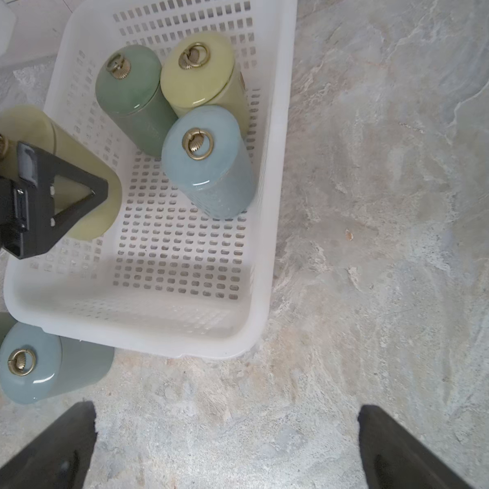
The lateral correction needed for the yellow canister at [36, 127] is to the left.
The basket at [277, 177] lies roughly 16.8 centimeters from the fingertips.
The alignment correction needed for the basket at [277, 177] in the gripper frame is 3.9 centimeters to the right and 4.3 centimeters up.
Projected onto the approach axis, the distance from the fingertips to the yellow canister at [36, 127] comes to 15.1 centimeters.
